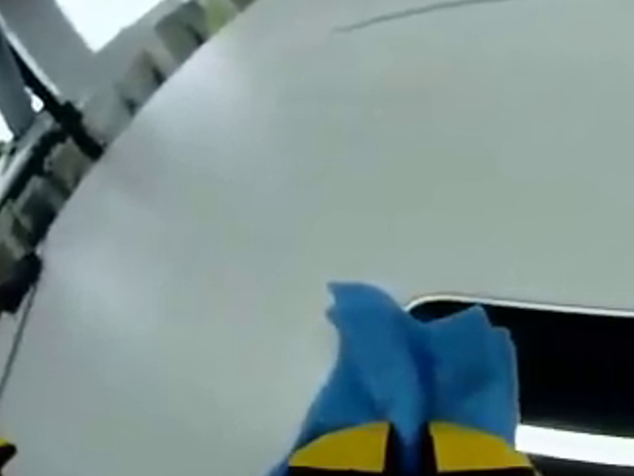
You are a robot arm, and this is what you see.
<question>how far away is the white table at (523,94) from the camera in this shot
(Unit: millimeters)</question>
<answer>In this image, the depth of the white table at (523,94) is roughly 206 mm.</answer>
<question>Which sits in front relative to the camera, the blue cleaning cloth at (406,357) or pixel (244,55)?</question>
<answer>Of the blue cleaning cloth at (406,357) and pixel (244,55), the shallower in depth is the blue cleaning cloth at (406,357).</answer>
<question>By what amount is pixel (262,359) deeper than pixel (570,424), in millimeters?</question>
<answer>Depth-wise, pixel (262,359) exceeds pixel (570,424) by 88 mm.</answer>
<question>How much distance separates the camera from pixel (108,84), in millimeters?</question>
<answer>The camera sees pixel (108,84) at a depth of 4036 mm.</answer>
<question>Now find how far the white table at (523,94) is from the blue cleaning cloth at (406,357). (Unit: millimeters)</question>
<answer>Straight-line distance, the blue cleaning cloth at (406,357) to the white table at (523,94): 176 mm.</answer>
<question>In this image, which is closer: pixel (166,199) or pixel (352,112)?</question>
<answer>Depth-wise, of pixel (166,199) and pixel (352,112), the nearer is pixel (352,112).</answer>
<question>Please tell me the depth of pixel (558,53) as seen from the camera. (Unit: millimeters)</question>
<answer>The distance between the lens and pixel (558,53) is 215 mm.</answer>
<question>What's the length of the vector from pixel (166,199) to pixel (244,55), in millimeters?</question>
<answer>The distance of pixel (166,199) from pixel (244,55) is about 290 mm.</answer>
